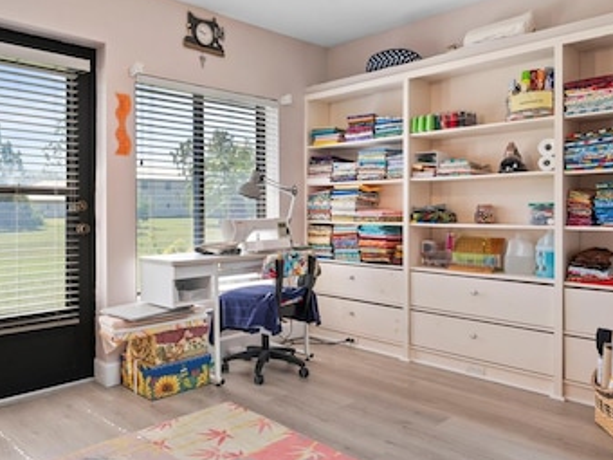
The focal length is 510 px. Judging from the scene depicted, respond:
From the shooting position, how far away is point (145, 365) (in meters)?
3.10

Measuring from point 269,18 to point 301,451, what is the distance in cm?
311

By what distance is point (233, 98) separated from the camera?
4.01 m

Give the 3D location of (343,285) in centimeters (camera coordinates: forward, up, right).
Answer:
(435, -45, 28)

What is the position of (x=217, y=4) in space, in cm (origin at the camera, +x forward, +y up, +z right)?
(362, 169, -67)

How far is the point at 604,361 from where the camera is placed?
2.92 metres

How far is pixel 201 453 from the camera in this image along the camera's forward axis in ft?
7.89

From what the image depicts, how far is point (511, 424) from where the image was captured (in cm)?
292

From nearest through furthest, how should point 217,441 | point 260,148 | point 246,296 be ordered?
point 217,441 < point 246,296 < point 260,148

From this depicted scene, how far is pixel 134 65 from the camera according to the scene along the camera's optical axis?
128 inches

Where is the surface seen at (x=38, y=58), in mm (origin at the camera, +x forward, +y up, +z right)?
(2882, 1052, -1647)

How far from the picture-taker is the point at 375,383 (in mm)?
3454

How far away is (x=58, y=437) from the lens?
2.52 meters

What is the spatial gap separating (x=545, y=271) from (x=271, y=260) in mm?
1726

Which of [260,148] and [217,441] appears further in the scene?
[260,148]

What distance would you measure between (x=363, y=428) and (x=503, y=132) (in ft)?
7.57

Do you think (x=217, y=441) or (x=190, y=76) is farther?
(x=190, y=76)

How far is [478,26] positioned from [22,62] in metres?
3.16

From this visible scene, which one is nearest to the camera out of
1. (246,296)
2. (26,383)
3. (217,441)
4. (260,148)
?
(217,441)

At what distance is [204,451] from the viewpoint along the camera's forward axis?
242 centimetres

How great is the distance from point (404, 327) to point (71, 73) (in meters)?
2.96

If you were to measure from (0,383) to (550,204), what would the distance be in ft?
11.8
